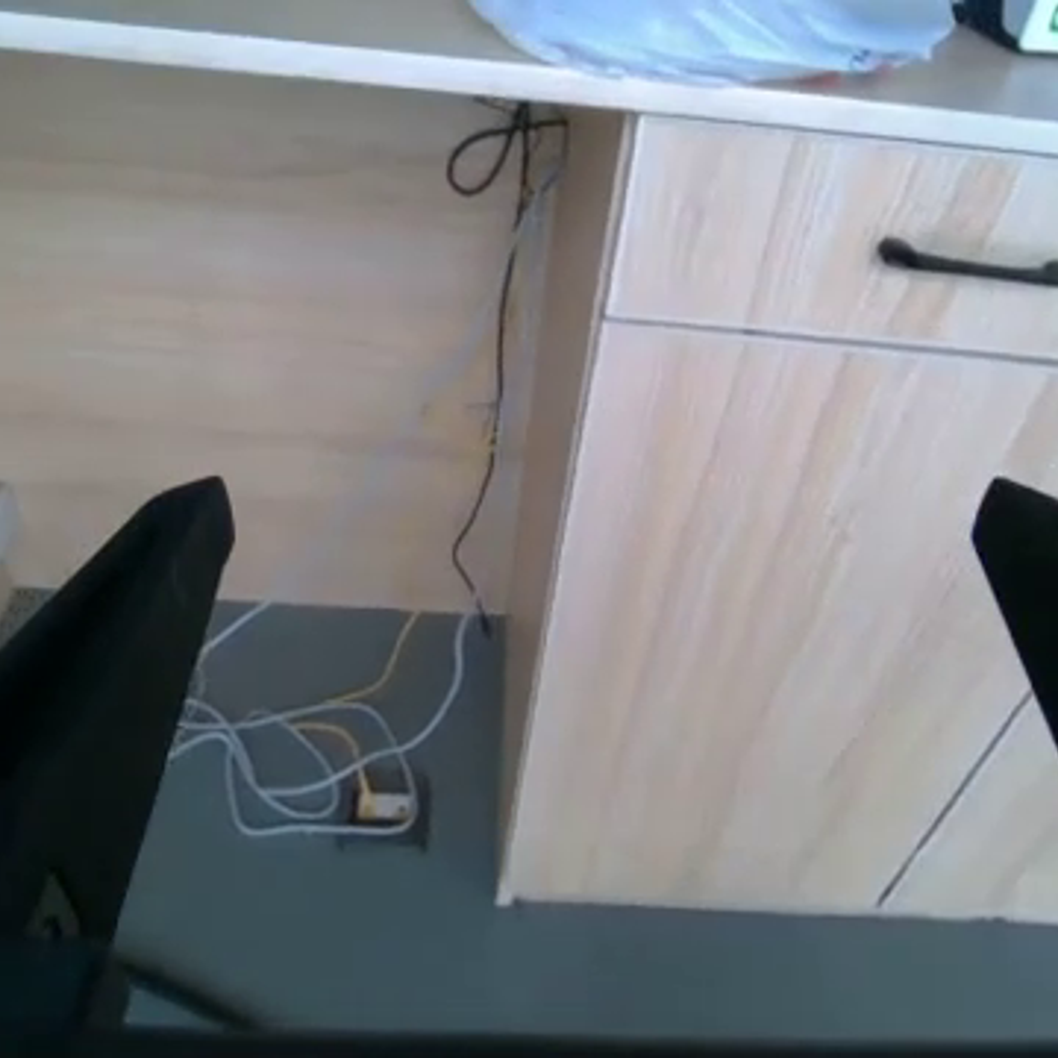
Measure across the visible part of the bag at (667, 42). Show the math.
True span ≈ 22.1 cm
Opposite edges: (512, 42), (936, 42)
Apparent span = 936 − 512 = 424 px
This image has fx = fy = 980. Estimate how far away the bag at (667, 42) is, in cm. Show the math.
Distance = focal length × true span / apparent span = 980 × 22.1 / 424 = 51.1 cm
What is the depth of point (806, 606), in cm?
77.1
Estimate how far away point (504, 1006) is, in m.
1.038
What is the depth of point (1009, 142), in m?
0.521
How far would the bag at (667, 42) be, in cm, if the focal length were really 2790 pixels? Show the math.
Distance = focal length × true span / apparent span = 2790 × 22.1 / 424 = 145.4 cm
